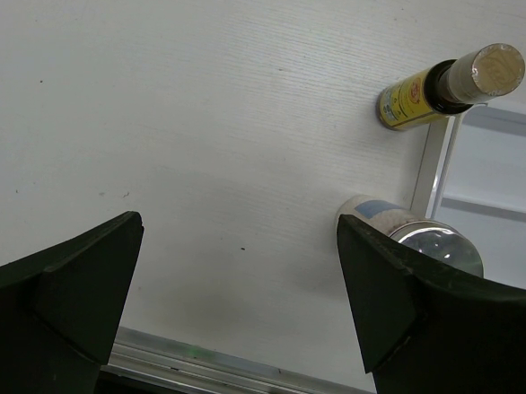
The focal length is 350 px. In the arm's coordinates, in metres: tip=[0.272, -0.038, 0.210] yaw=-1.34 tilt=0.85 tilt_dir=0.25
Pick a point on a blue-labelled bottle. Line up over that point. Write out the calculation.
Blue-labelled bottle: pixel (409, 237)
Where the gripper would land: (251, 191)
Gap right in the image ≈ 0.093 m
Gap up in the image ≈ -0.017 m
Image right, in the arm's axes = (cos(yaw), sin(yaw)) = (cos(-1.34), sin(-1.34)) = (0.229, -0.973)
Image up, in the arm's axes = (-sin(yaw), cos(yaw)) = (0.973, 0.229)
Move = gap right × image right + gap up × image up = 0.093 × (0.229, -0.973) + (-0.017) × (0.973, 0.229) = (0.005, -0.094) m
Target = tip + move = (0.272, -0.038) + (0.005, -0.094) = (0.277, -0.132) m
Length of the move = √(0.005² + (-0.094)²) = 0.094 m
Already lined up (within 0.02 m)? 0.094 ≥ 0.02, so no
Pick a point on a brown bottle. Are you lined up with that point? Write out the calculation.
Brown bottle: pixel (445, 89)
Where the gripper would land: (251, 191)
Gap right in the image ≈ 0.122 m
Gap up in the image ≈ 0.071 m
Image right, in the arm's axes = (cos(yaw), sin(yaw)) = (cos(-1.34), sin(-1.34)) = (0.229, -0.973)
Image up, in the arm's axes = (-sin(yaw), cos(yaw)) = (0.973, 0.229)
Move = gap right × image right + gap up × image up = 0.122 × (0.229, -0.973) + 0.071 × (0.973, 0.229) = (0.097, -0.102) m
Target = tip + move = (0.272, -0.038) + (0.097, -0.102) = (0.369, -0.140) m
Length of the move = √(0.097² + (-0.102)²) = 0.141 m
Lined up (within 0.02 m)? 0.141 ≥ 0.02, so no
